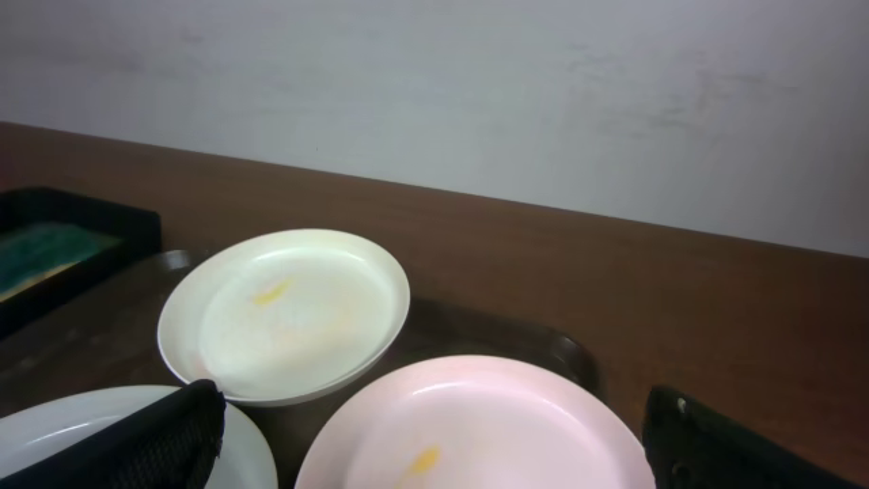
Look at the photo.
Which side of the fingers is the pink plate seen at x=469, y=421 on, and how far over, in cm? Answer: right 2.4 cm
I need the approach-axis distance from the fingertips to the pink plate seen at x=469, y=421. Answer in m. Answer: 0.141 m
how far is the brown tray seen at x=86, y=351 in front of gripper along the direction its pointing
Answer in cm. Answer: 19.0 cm
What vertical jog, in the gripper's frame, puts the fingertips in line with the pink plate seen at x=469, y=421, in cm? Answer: down 15.4 cm
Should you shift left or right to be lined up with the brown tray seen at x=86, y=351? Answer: left
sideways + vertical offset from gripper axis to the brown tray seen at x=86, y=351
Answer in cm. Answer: left 25.9 cm, down 13.8 cm
